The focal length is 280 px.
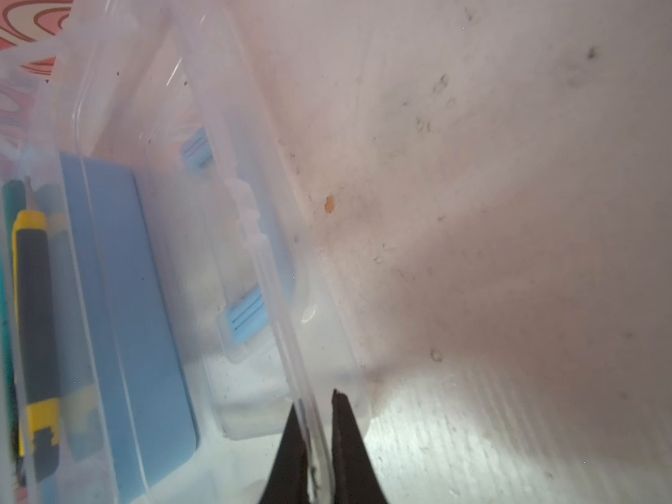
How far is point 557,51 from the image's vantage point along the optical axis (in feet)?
0.30

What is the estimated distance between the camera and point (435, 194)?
111 millimetres

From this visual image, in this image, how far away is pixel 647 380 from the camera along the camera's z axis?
0.08m

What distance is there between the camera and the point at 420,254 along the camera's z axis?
0.377 ft

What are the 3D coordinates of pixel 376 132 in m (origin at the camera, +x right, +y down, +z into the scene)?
(0.017, -0.048, 0.123)

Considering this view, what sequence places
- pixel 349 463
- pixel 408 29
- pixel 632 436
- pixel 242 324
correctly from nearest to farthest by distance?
pixel 349 463 → pixel 632 436 → pixel 408 29 → pixel 242 324

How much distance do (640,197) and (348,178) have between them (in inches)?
3.64

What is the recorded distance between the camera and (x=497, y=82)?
0.10 metres

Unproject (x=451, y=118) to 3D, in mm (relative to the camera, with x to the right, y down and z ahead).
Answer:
(42, -46, 108)

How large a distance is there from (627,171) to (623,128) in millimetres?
11

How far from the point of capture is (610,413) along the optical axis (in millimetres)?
88

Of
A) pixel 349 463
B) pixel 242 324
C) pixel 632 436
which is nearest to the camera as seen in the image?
pixel 349 463

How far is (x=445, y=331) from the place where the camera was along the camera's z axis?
11.1 cm

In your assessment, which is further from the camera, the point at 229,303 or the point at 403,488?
the point at 229,303

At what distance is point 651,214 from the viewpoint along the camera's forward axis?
83 millimetres

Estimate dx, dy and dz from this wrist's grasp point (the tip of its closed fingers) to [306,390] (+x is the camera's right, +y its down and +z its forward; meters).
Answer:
(-0.007, 0.013, 0.043)

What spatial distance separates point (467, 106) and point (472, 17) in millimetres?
29

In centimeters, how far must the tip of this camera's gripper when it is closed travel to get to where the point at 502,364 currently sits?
6.7

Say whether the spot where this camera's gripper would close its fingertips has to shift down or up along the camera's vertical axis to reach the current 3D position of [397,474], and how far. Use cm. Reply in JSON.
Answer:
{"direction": "down", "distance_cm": 4.0}

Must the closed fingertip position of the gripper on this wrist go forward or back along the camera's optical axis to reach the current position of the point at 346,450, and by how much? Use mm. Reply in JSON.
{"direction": "back", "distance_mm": 25}

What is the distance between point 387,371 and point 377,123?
0.10 meters

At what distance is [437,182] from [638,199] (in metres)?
0.05

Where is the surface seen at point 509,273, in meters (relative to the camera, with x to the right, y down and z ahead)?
(0.058, 0.007, 0.100)

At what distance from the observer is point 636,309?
85 millimetres

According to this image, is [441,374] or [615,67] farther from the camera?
[441,374]

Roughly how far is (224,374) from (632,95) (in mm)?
207
